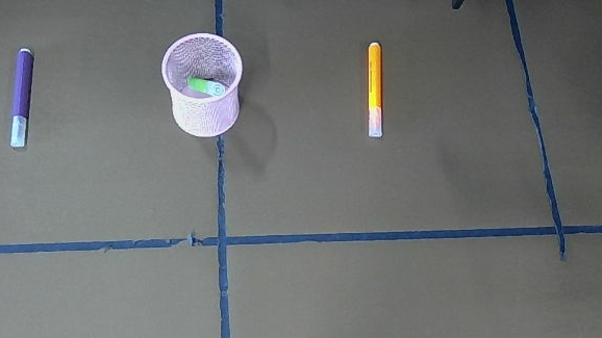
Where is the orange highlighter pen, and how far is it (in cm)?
(374, 54), 93.6 cm
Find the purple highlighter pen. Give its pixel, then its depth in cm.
(23, 91), 89.2 cm
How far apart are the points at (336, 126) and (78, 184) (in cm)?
32.1
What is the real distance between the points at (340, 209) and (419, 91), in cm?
19.7
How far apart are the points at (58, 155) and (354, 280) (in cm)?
38.4
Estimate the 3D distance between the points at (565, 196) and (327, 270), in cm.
31.1
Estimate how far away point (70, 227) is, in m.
0.835
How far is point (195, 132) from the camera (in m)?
0.884
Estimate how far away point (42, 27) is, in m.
0.942
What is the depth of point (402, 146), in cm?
89.1
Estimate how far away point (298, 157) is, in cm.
88.4
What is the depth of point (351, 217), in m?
0.850
